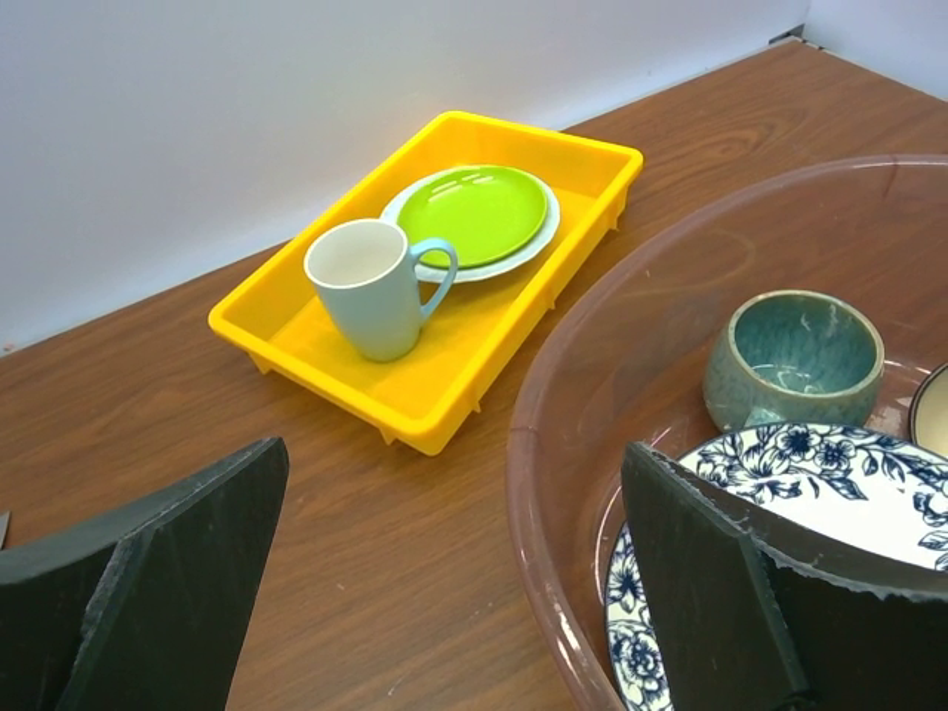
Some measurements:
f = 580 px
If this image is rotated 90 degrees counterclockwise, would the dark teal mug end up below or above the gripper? above
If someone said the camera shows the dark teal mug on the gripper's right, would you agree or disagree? agree
